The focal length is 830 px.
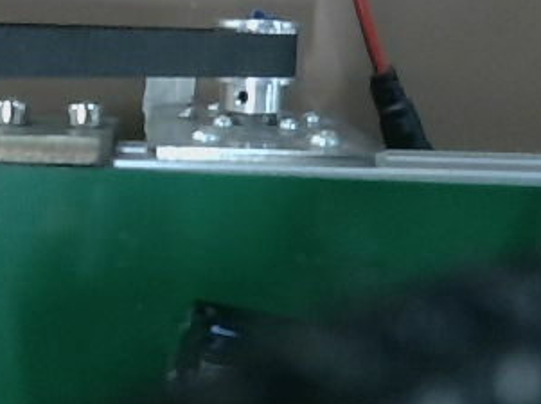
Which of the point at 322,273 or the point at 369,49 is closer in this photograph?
the point at 322,273

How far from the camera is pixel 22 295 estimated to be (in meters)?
0.166

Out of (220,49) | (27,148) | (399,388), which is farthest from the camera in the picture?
(220,49)

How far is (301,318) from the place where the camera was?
174mm

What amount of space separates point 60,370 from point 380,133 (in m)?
0.115

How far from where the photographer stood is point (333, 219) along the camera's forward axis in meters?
0.170

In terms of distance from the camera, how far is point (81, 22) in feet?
0.728

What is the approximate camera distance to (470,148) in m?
0.244

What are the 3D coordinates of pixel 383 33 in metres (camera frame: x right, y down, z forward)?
(0.031, -0.047, 0.232)

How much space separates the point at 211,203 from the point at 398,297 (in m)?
0.045

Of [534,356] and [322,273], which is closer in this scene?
[534,356]

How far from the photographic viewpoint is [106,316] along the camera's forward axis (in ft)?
0.557

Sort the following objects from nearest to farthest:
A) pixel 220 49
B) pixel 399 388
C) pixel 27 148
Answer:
pixel 399 388
pixel 27 148
pixel 220 49

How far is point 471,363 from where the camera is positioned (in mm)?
133

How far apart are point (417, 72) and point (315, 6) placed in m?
0.035

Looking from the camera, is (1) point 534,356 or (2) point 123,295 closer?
(1) point 534,356

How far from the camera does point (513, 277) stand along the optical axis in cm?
14.2

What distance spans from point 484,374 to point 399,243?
4.4cm

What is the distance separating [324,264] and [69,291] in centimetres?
5.2

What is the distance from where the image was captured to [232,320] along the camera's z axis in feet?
0.565

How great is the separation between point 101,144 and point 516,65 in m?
0.132

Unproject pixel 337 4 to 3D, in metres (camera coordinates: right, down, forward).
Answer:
(0.018, -0.054, 0.229)

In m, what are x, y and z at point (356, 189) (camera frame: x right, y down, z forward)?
(0.017, -0.003, 0.168)
